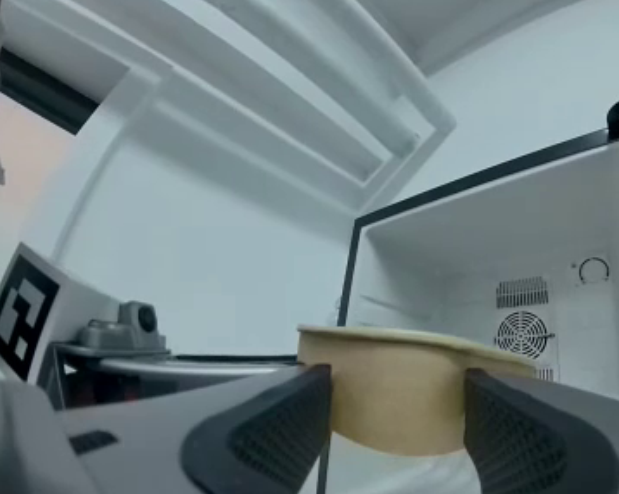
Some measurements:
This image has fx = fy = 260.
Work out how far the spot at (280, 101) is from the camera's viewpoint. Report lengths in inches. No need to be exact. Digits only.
40
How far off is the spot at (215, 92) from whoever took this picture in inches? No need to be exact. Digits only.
38
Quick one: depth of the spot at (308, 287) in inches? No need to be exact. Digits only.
39
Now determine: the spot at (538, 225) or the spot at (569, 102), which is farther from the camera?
spot at (569, 102)
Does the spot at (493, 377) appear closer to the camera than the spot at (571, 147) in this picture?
Yes
